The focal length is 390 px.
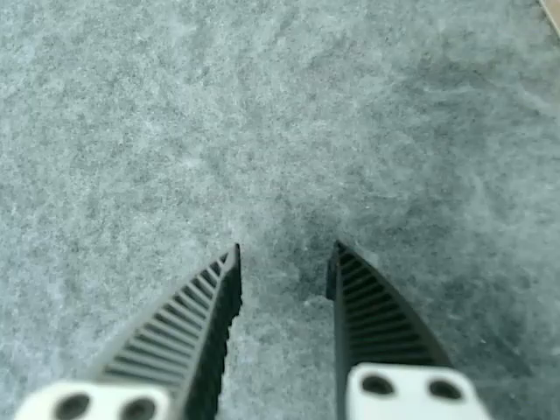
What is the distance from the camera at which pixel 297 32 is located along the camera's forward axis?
16.3 centimetres

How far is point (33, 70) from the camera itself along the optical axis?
7.52 inches

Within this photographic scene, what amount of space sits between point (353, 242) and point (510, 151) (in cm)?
6.1

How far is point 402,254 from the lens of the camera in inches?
5.43

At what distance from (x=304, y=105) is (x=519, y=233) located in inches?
3.48

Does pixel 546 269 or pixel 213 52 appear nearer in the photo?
pixel 546 269

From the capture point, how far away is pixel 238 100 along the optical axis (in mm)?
164

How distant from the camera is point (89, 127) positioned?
17.8cm

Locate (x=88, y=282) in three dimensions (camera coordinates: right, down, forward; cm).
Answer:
(-7.8, 2.9, 16.4)

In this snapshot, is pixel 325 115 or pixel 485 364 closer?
pixel 485 364

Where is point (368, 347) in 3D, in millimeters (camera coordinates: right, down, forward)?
(23, 34, 99)

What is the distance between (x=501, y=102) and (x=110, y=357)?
144 mm

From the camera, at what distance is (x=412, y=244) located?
13.8 centimetres

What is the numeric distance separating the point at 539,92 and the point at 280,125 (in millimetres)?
92

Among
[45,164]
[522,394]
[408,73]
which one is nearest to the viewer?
[522,394]

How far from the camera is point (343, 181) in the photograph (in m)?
0.147

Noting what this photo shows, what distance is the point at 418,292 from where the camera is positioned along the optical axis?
0.134m

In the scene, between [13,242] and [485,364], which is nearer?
[485,364]

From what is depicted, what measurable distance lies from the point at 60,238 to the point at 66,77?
0.250 feet

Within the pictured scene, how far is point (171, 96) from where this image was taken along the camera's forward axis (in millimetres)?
171

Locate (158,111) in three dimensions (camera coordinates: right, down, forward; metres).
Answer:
(-0.052, -0.044, 0.171)

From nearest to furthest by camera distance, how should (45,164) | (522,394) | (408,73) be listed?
(522,394) < (408,73) < (45,164)

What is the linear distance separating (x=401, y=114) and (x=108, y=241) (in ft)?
0.418
